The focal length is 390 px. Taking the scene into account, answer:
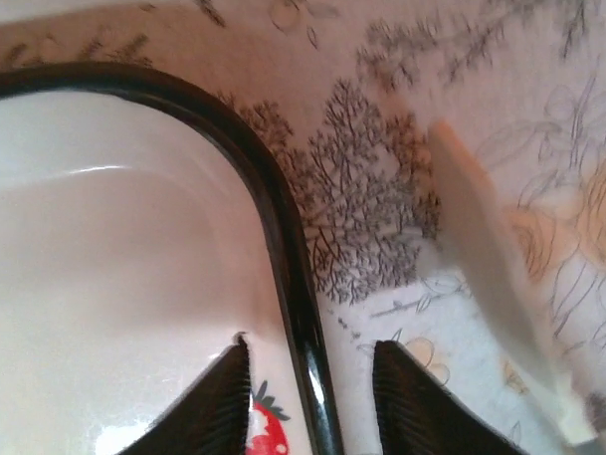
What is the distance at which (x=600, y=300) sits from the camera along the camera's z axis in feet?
0.388

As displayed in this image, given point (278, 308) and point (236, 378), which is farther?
point (278, 308)

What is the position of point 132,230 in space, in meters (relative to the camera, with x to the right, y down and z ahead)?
(-0.044, 0.001, 0.099)

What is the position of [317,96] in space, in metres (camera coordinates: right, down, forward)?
(0.004, -0.034, 0.100)

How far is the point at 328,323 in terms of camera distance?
11.3 centimetres

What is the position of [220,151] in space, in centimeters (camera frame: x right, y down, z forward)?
(-1.9, -1.8, 9.1)

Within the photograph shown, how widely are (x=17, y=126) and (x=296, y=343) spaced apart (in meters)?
0.084

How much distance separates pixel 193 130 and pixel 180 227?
25 mm

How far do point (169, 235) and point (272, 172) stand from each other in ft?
0.103

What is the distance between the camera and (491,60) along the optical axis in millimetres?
102

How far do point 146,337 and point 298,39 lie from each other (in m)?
0.088

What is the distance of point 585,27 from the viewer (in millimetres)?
102

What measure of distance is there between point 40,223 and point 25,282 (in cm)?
1.7

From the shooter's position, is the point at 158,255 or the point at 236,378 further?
the point at 158,255

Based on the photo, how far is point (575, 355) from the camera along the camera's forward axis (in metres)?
0.122

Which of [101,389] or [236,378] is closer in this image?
[236,378]

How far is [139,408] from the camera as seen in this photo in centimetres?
11.2

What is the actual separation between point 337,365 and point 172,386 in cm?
4.8

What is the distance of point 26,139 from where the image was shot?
0.297ft

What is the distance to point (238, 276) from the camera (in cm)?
10.3

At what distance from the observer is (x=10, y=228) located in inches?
3.87
